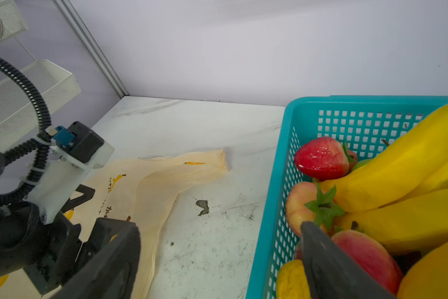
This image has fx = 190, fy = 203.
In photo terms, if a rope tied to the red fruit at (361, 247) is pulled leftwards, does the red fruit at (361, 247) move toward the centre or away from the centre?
toward the centre

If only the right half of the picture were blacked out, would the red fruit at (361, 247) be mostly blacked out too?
yes

